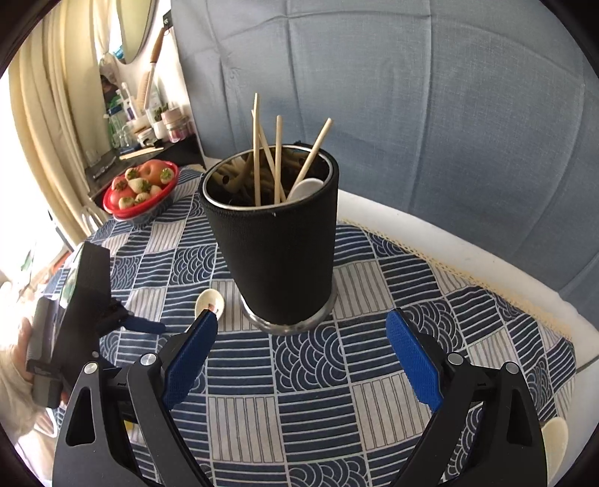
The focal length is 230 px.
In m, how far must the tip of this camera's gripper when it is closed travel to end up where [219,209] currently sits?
0.080

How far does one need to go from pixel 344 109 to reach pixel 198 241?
305 mm

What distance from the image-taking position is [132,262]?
0.333 m

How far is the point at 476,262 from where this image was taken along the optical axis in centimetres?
28.8

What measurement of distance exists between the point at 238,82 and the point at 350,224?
1.161 ft

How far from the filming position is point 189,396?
0.626ft

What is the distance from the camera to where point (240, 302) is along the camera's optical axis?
272 millimetres

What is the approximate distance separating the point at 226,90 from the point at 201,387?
52.5 cm

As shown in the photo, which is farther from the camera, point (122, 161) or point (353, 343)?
point (122, 161)

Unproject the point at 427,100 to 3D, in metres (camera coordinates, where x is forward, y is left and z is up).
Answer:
(0.207, -0.159, 0.183)

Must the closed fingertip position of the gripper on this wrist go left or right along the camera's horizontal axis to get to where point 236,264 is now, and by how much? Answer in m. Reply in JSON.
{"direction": "left", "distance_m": 0.051}

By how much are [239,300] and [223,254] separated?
0.110 m

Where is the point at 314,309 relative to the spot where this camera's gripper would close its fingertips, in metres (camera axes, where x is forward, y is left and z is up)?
(0.105, -0.016, -0.026)

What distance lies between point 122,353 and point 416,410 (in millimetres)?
359

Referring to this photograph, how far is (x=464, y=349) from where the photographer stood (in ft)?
0.651

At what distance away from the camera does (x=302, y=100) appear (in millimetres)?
318

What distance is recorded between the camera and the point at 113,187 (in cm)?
33.1

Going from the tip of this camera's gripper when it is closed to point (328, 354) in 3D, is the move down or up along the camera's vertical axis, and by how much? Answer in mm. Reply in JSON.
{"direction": "down", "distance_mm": 74}

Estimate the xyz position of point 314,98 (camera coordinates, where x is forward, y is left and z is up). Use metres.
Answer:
(0.303, -0.024, 0.234)

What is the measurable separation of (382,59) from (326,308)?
0.318 metres

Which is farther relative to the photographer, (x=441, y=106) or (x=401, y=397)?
(x=441, y=106)

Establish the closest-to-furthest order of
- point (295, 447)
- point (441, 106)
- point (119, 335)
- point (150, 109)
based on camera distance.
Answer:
point (295, 447) < point (441, 106) < point (119, 335) < point (150, 109)

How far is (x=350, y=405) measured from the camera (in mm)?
182

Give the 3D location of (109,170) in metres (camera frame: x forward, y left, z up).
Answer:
(0.541, 0.630, 0.261)

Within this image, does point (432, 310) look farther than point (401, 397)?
Yes

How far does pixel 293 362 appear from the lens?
219 millimetres

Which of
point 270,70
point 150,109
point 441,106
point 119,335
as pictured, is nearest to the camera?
point 441,106
